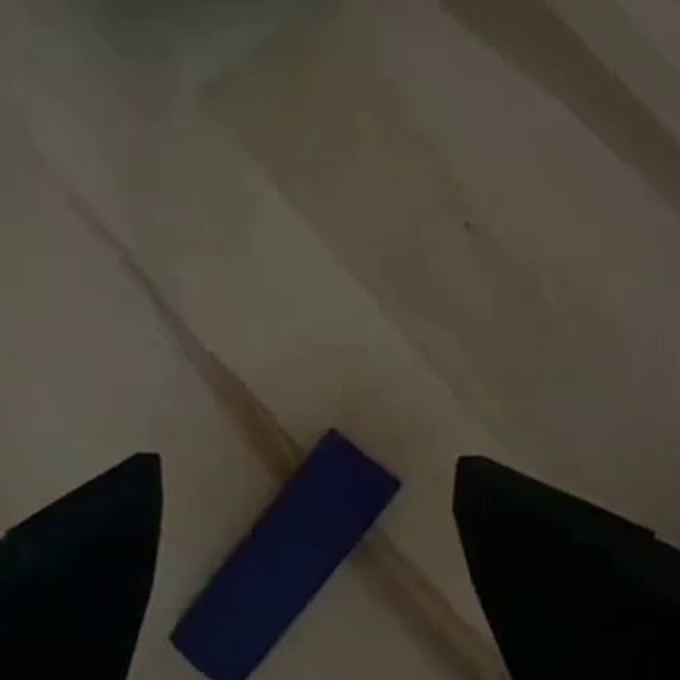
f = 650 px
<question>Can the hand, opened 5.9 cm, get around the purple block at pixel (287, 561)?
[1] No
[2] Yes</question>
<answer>[2] Yes</answer>
